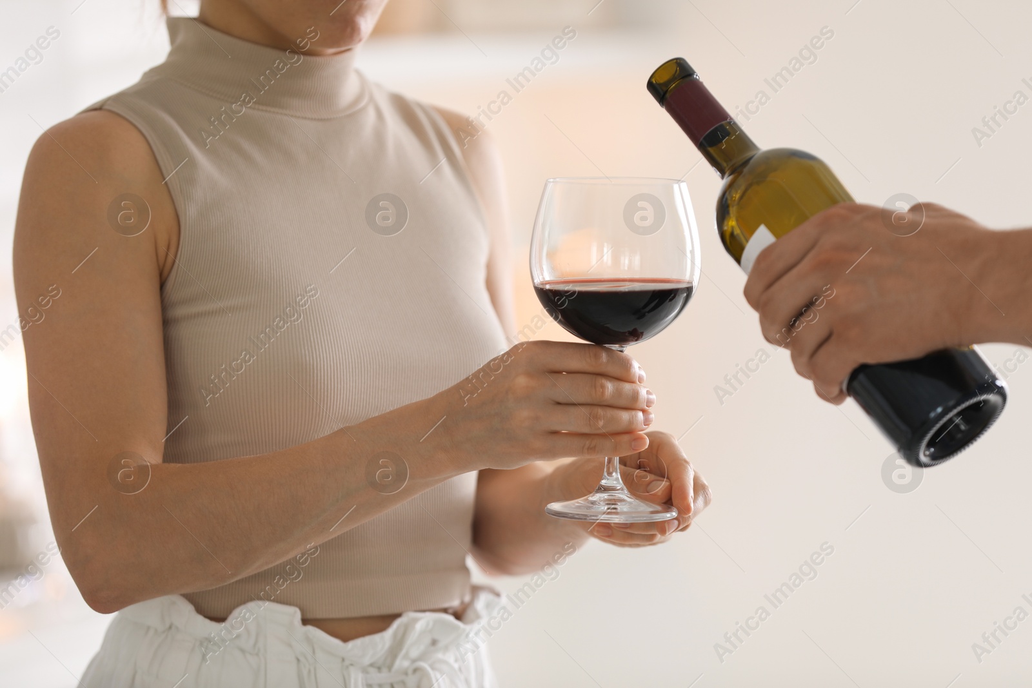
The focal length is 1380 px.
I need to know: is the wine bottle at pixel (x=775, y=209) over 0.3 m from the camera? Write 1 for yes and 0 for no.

1

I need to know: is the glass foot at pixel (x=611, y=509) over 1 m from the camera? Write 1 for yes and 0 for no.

0

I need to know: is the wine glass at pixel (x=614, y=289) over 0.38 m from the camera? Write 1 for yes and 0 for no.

1

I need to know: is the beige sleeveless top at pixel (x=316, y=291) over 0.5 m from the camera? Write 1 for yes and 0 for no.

1

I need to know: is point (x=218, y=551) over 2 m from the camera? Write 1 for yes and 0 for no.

0

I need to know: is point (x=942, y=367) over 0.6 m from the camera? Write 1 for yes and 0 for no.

1

